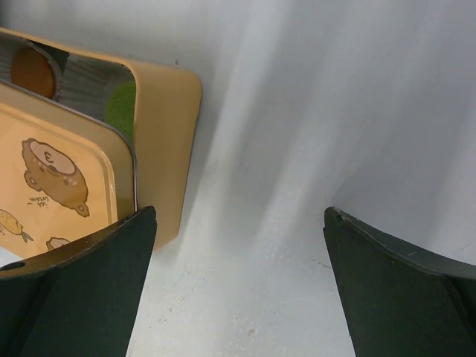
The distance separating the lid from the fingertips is 85 mm.
